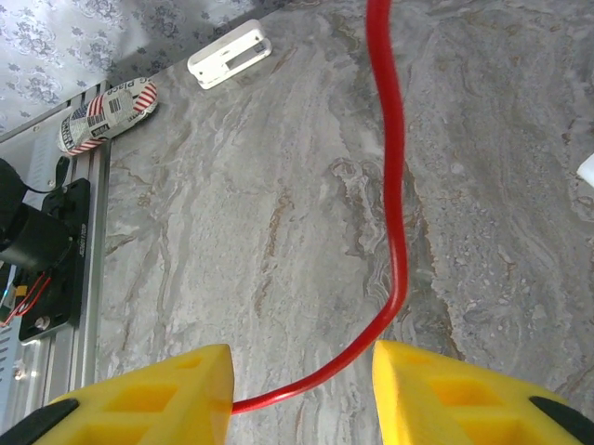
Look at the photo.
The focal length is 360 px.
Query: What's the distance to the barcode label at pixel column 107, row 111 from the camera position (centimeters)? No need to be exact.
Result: Approx. 48 centimeters
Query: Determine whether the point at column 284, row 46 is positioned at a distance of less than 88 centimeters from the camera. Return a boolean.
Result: True
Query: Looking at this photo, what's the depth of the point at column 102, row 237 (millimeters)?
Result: Approx. 417 millimeters
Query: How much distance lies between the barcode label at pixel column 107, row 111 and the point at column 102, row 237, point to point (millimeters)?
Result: Approx. 179 millimeters
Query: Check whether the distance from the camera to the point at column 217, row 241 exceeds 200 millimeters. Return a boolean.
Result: True
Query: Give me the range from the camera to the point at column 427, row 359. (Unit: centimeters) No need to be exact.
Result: Approx. 8 centimeters
